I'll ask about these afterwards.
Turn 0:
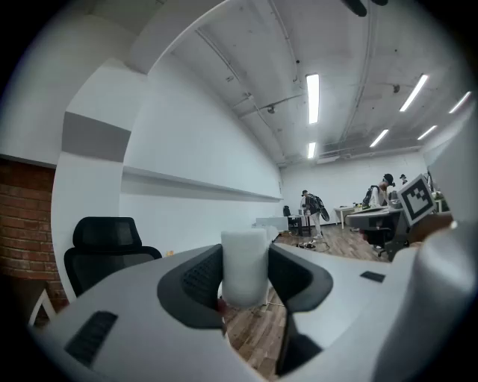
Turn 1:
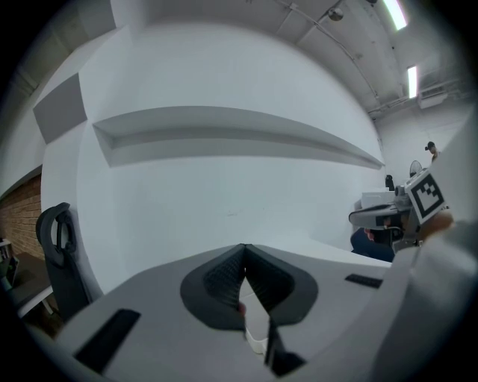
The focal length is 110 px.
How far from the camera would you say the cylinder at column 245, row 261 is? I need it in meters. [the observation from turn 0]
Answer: 0.08m
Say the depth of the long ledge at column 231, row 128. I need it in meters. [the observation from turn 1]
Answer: 0.53m
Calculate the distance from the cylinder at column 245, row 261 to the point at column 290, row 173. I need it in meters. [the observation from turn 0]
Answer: 5.53m
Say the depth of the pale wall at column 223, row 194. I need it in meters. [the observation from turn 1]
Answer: 0.52m
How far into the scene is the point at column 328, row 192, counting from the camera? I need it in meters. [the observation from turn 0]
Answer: 4.18m
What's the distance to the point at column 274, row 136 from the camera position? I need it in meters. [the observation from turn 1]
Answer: 0.63m
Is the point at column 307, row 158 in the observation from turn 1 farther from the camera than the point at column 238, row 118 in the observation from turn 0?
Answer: no
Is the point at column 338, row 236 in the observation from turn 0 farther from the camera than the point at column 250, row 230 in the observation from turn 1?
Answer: yes
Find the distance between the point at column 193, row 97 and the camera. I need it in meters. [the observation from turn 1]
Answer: 0.33m
